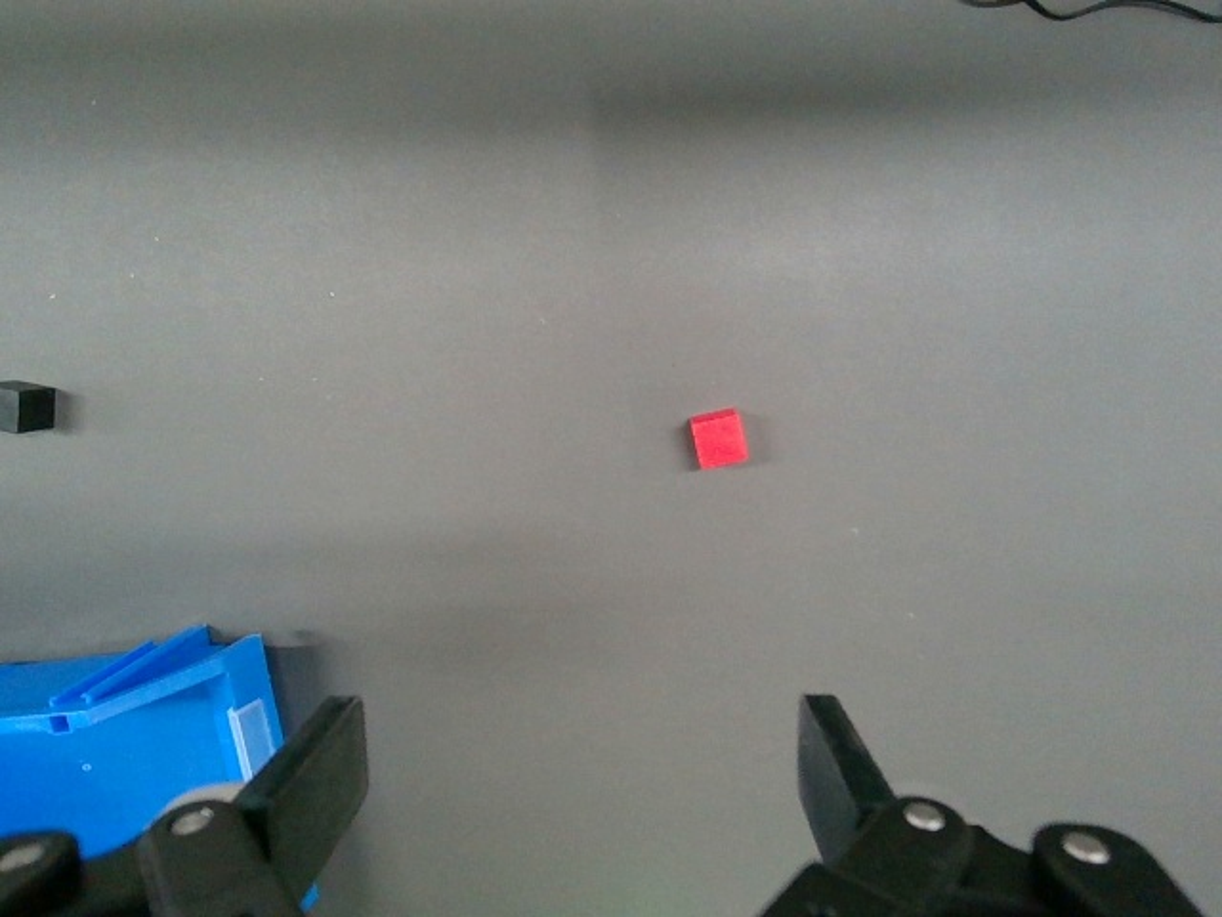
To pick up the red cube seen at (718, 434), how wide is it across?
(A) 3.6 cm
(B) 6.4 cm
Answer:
(A)
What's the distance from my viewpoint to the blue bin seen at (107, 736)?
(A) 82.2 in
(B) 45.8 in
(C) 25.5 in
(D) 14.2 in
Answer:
(C)
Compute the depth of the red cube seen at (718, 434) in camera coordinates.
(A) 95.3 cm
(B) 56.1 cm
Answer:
(B)
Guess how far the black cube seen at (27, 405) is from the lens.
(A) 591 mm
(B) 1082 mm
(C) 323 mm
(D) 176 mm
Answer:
(A)
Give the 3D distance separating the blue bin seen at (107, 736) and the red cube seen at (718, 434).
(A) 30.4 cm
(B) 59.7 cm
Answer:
(B)
